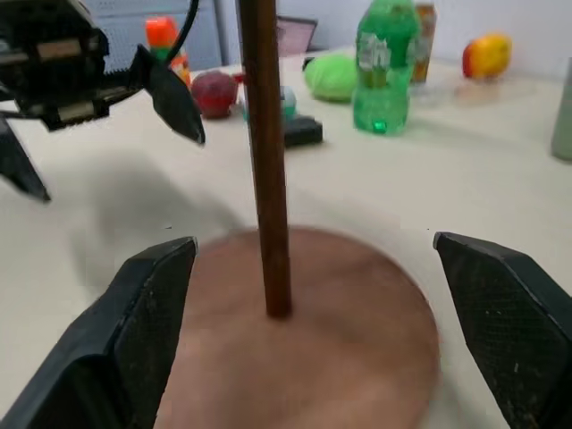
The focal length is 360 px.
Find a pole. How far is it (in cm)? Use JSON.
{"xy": [265, 152], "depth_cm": 13.1}
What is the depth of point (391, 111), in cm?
42.8
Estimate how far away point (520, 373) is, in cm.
6.7
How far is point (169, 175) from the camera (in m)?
0.349
